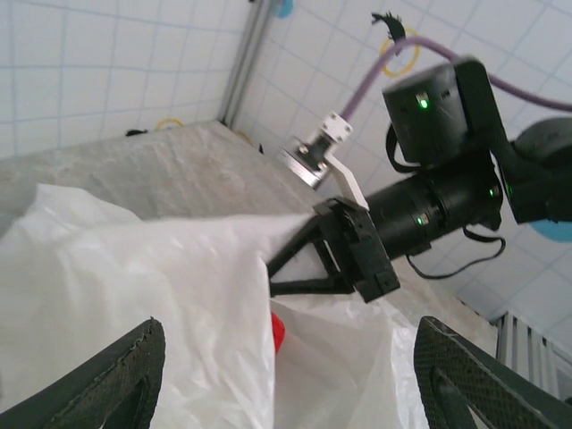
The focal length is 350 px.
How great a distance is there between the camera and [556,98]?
0.53 meters

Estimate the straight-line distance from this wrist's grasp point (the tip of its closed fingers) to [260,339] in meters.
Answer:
0.12

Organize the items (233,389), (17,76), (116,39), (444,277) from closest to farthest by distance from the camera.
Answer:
(233,389)
(17,76)
(116,39)
(444,277)

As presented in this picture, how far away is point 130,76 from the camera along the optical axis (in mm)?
579

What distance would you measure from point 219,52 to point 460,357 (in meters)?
0.76

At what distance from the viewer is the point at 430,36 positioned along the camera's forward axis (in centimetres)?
58.7

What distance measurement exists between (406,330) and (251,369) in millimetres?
123

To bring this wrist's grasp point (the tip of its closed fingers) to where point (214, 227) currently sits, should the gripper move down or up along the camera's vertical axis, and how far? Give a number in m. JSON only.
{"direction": "up", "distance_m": 0.026}

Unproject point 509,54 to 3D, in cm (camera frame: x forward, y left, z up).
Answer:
(54.0, -35.1, 25.1)

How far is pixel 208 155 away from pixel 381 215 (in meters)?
0.49

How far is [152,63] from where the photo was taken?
59.9 cm

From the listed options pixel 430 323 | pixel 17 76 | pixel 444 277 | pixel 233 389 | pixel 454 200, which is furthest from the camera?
pixel 444 277

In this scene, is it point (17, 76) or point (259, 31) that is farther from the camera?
point (259, 31)

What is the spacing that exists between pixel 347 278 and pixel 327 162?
0.286 feet

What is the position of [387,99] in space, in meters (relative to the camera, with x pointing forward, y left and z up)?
(0.257, -0.075, 0.086)

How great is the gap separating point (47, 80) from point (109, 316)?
1.425 ft

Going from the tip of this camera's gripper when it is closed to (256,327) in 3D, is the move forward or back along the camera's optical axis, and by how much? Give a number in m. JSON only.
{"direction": "forward", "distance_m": 0.114}

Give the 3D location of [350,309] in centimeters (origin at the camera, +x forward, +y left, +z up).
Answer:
(28.2, -5.3, -7.5)

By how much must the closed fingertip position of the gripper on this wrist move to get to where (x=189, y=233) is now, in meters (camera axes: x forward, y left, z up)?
(0.124, 0.062, 0.022)

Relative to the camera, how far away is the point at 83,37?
481 millimetres

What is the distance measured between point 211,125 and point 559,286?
2.437 feet

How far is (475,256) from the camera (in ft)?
2.20

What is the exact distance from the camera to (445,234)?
0.885 feet

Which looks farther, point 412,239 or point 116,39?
point 116,39

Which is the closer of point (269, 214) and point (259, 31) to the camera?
point (269, 214)

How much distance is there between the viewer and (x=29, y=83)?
461 millimetres

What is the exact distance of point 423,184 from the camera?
267 millimetres
